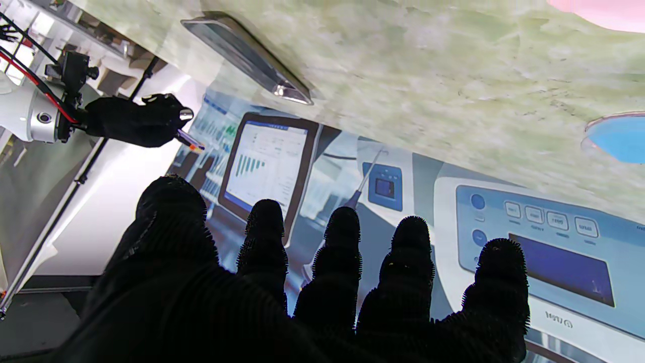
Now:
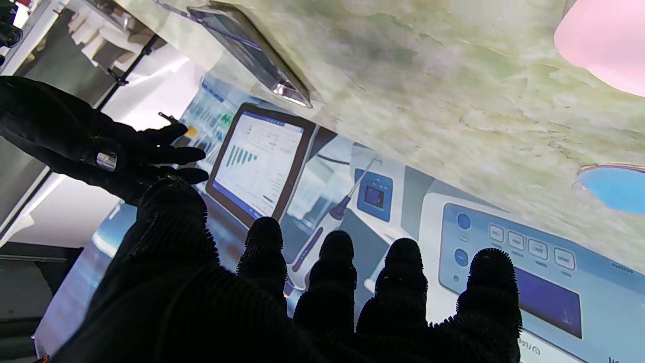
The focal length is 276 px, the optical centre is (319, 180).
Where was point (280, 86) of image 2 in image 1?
[280, 88]
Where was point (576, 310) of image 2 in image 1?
[605, 278]
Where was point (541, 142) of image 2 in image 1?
[543, 103]
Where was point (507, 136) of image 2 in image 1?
[509, 102]
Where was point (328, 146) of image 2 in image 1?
[334, 144]
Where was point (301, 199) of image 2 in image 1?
[312, 199]
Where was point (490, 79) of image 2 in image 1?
[483, 44]
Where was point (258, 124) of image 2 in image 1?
[262, 131]
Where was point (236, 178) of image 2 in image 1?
[246, 187]
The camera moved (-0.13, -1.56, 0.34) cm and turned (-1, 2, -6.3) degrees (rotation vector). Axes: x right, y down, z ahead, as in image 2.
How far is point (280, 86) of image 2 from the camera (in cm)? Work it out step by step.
Same point in image 1: (280, 88)
Lens distortion: small
Corrected for the turn = (280, 88) rotated by (1, -2, 6.3) degrees = (281, 78)
Parallax in y = 78 − 86 = -8 px, too small to triangulate
Estimated depth ≈ 46.4 cm
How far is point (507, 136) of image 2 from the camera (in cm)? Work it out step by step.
Same point in image 1: (509, 102)
Lens distortion: small
Corrected for the turn = (509, 102) rotated by (1, -2, 6.3) degrees = (503, 119)
Parallax in y = 119 − 136 = -17 px
Pixels from centre = 119 − 180 = -61 px
Depth = (focal length × move down − pixels from centre × move ahead) ÷ parallax = (276 × (-1.56) − (-61) × 0.34) ÷ (-17) = (-430.56 − (-20.74)) ÷ (-17) = -409.82 ÷ (-17) = 24.1 cm
